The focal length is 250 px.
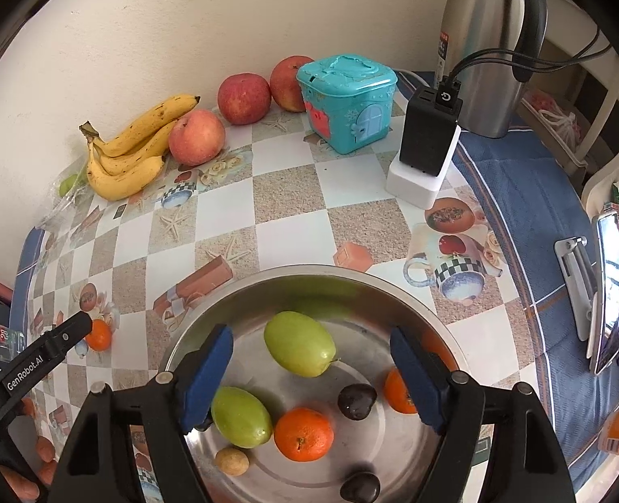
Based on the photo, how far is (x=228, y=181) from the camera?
0.843 ft

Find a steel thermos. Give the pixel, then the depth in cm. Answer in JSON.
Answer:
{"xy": [484, 91], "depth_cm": 20.3}

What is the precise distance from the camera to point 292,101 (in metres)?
0.273

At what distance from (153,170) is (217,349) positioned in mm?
285

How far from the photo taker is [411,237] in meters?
0.201

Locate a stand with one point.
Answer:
[575, 290]

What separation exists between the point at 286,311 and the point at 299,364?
40 millimetres

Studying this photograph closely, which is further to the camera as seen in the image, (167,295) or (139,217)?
(139,217)

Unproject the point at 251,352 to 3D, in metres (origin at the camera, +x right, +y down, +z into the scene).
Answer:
(-0.046, 0.079, 0.181)

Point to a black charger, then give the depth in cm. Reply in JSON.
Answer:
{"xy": [430, 129], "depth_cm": 14.9}

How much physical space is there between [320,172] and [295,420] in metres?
0.219

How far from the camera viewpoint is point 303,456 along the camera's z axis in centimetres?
11.7

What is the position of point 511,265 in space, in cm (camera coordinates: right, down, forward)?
(18.6, 1.1, 17.3)

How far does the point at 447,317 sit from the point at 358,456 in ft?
0.421

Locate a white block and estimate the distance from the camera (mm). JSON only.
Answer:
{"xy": [418, 186], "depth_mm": 192}

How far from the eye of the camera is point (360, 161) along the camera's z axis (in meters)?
0.243

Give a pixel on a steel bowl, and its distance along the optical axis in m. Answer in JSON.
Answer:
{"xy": [311, 273], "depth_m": 0.167}

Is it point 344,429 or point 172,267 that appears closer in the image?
point 344,429

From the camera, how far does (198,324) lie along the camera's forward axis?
16.6 cm

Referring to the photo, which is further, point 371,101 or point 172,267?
point 172,267

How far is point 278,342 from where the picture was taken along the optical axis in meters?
0.151

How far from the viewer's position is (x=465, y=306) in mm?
169
